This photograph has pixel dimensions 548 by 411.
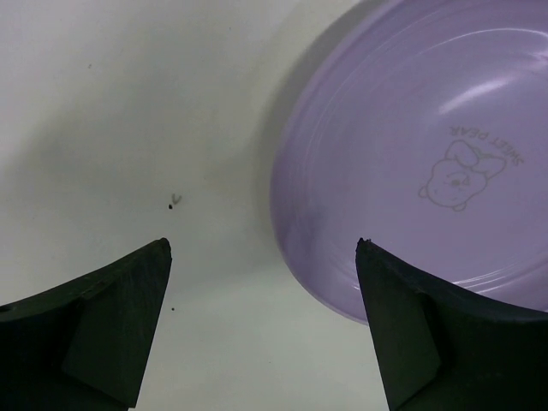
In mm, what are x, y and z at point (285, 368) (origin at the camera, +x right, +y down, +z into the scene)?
(7, 137, 281)

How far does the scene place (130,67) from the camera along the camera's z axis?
15.0 centimetres

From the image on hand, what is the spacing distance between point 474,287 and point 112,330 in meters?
0.22

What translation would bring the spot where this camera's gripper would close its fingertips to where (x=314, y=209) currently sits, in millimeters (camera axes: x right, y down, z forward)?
(28, -17, 41)

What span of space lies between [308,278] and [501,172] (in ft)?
0.40

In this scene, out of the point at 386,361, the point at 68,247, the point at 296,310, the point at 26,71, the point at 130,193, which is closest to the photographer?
the point at 386,361

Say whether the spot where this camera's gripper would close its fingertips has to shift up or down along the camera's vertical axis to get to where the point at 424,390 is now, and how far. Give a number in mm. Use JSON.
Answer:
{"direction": "down", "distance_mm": 27}

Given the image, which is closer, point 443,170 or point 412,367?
point 412,367

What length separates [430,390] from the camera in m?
0.08

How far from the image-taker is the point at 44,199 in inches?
7.51

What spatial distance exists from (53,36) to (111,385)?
142 mm

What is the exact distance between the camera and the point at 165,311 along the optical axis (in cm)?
24.3

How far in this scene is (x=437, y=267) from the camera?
0.21 metres

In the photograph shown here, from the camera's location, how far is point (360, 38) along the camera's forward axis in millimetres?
140

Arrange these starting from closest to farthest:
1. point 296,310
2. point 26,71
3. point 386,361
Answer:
point 386,361 < point 26,71 < point 296,310

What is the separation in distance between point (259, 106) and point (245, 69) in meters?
0.02

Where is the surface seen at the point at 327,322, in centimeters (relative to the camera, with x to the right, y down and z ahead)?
(3.7, 8.5, 24.6)

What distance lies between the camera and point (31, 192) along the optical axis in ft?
0.62

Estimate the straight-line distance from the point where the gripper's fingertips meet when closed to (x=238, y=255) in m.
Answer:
0.07

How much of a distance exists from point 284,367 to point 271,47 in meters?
0.25

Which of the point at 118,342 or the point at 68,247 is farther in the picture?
the point at 68,247

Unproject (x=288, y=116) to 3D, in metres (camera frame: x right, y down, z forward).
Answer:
(0.005, -0.043, 0.161)

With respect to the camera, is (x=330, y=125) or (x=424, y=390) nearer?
(x=424, y=390)

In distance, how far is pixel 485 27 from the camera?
0.14 m

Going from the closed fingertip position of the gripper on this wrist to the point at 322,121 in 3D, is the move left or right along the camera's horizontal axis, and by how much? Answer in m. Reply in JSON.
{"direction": "right", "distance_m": 0.028}

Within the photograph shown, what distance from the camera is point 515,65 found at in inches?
5.72

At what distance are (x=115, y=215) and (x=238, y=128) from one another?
93 mm
